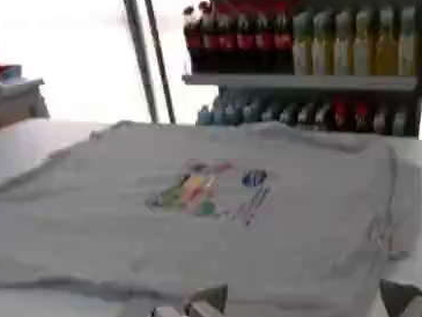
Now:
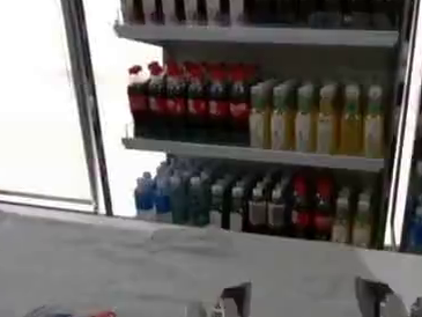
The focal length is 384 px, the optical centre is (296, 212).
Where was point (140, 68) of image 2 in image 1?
[192, 9]
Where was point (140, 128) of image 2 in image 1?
[196, 65]
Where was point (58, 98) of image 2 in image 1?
[116, 44]
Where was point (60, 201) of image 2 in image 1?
hidden
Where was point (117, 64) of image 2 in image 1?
[166, 6]
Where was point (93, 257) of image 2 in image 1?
[193, 151]
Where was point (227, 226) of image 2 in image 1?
hidden
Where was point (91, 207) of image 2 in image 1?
hidden
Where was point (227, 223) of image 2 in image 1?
hidden
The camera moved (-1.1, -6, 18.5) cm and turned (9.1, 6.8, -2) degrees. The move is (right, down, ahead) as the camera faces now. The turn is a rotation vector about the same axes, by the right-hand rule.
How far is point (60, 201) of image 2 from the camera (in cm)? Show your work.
Same point in image 1: hidden, so can't triangulate
Depth ≈ 229.7 cm
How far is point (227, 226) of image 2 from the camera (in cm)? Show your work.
Same point in image 1: hidden, so can't triangulate
Depth ≈ 136.0 cm
